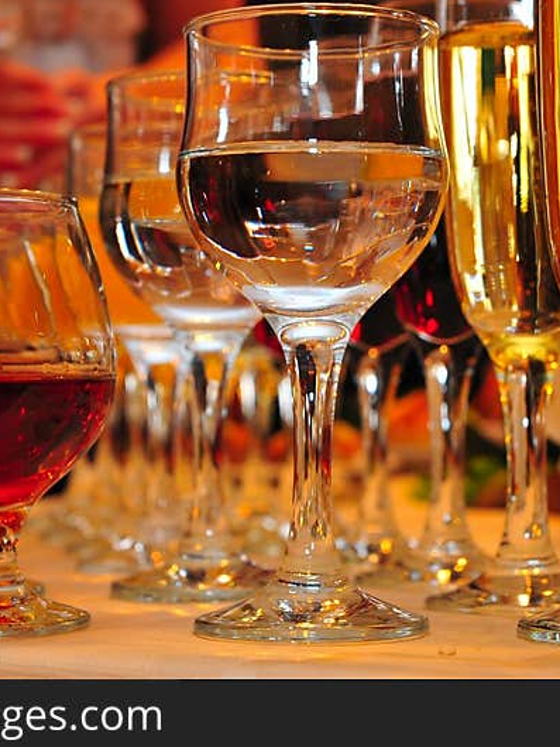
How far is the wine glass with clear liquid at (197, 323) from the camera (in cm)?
103.4
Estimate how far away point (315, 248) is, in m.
0.910
